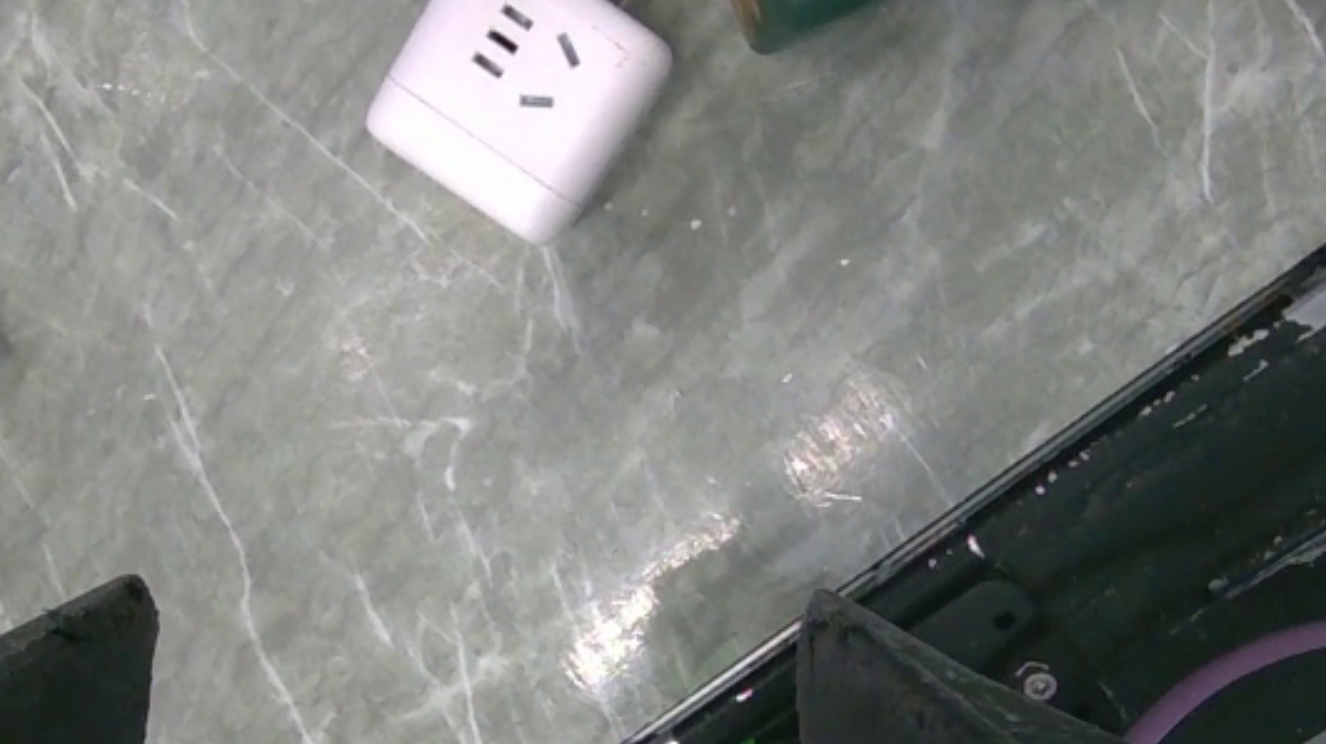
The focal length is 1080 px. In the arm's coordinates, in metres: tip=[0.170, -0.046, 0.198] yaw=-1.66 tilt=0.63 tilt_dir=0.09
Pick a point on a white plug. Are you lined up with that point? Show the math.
White plug: at (525, 78)
Where the gripper would land if lowered vertically: (583, 373)
Offset right in the image ≈ -0.011 m
Offset up in the image ≈ 0.081 m
Image right, in the arm's axes = (cos(yaw), sin(yaw)) = (cos(-1.66), sin(-1.66)) = (-0.089, -0.996)
Image up, in the arm's axes = (-sin(yaw), cos(yaw)) = (0.996, -0.089)
Move = offset right · image right + offset up · image up = -0.011 · (-0.089, -0.996) + 0.081 · (0.996, -0.089) = (0.082, 0.004) m
Goal = tip + move = (0.170, -0.046) + (0.082, 0.004) = (0.252, -0.042) m
Length of the move = √(0.082² + 0.004²) = 0.082 m
Lined up (within 0.02 m)? 0.082 ≥ 0.02, so no
